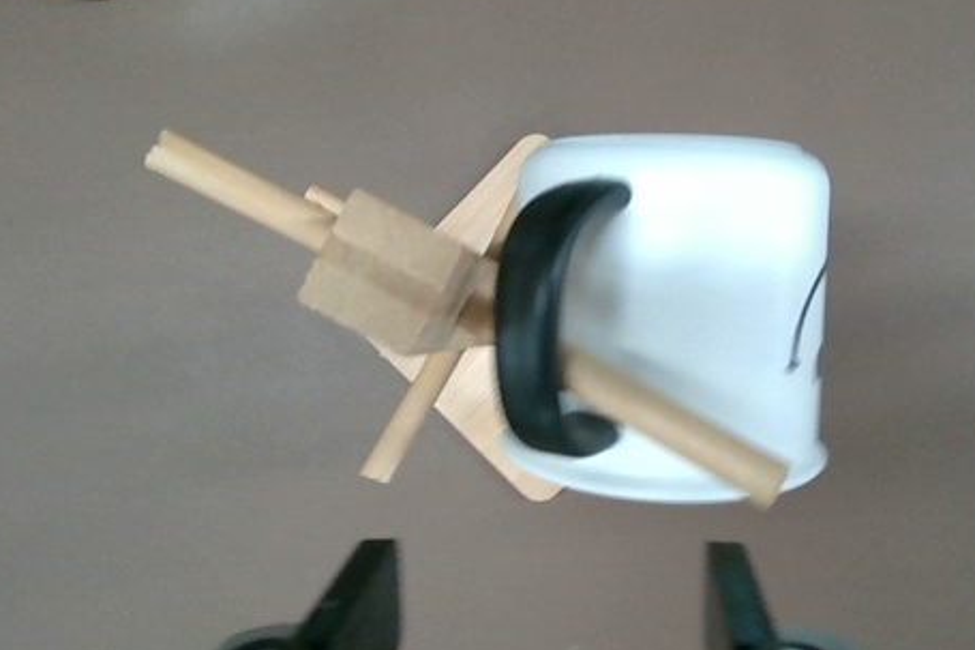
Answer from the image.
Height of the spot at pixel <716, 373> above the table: 291 millimeters.
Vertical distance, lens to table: 501 millimeters.
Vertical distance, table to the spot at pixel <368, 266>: 338 millimeters.
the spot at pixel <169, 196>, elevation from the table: 0 millimeters.
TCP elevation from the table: 335 millimeters.
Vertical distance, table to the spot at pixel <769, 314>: 289 millimeters.
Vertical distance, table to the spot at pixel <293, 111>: 0 millimeters.
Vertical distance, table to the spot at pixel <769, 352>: 289 millimeters.
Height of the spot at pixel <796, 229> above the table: 288 millimeters.
